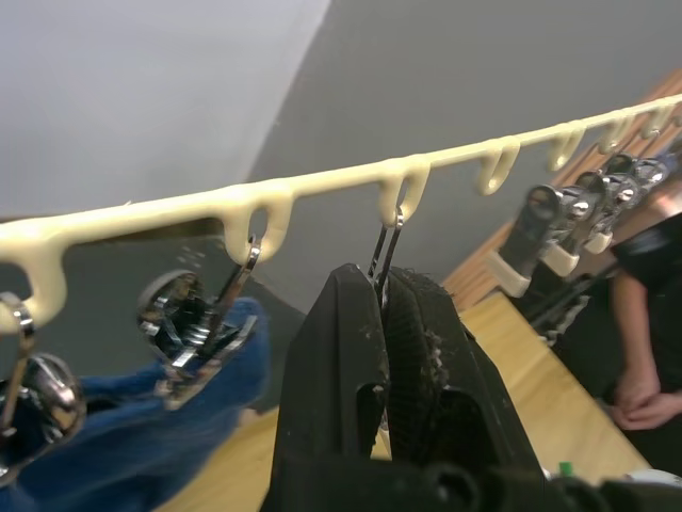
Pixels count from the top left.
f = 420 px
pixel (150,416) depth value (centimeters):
14
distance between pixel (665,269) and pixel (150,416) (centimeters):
97
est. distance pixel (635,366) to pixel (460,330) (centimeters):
96
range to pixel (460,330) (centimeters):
7
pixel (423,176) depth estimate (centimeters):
11
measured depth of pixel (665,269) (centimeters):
81
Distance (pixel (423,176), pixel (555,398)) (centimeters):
42
